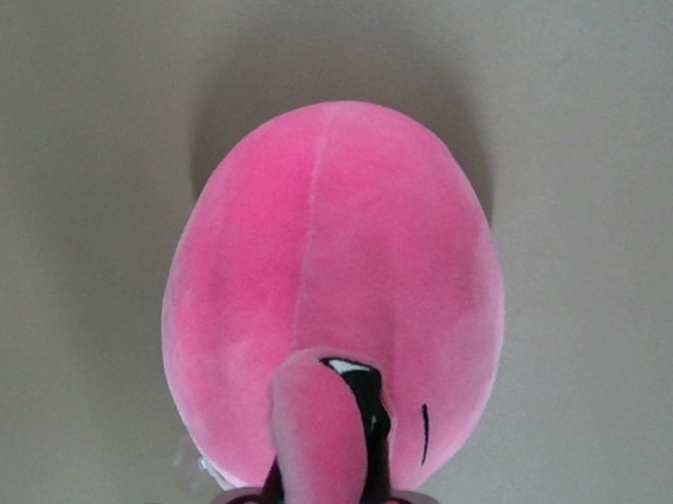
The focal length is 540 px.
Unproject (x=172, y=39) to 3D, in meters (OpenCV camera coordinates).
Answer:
(-0.078, -0.101, 0.270)

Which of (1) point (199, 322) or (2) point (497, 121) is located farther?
(2) point (497, 121)

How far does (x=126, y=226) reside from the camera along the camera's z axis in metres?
0.319

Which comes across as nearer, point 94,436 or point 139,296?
point 139,296

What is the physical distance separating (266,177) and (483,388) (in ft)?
0.367

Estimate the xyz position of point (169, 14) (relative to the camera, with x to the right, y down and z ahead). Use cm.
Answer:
(-7.8, -11.1, 26.5)

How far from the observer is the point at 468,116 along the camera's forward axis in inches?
10.10

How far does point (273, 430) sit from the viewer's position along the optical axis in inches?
5.40

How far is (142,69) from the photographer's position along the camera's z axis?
0.915 feet

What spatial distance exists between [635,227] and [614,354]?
0.250ft

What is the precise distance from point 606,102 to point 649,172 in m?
0.040

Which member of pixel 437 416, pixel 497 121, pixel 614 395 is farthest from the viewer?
pixel 614 395

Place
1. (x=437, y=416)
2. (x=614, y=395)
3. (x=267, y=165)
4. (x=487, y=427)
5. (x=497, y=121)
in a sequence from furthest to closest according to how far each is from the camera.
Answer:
(x=487, y=427) → (x=614, y=395) → (x=497, y=121) → (x=267, y=165) → (x=437, y=416)

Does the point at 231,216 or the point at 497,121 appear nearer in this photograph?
the point at 231,216

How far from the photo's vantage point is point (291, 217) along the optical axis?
18.8 centimetres

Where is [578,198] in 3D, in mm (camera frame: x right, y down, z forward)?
(119, -26, 261)

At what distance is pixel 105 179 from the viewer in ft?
1.013

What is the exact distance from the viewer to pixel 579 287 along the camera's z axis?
0.280m

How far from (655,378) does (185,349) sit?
0.258m

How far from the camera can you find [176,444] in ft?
1.266

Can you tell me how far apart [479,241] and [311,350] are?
8.1 cm

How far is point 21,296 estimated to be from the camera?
0.356 metres

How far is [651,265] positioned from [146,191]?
0.271 metres
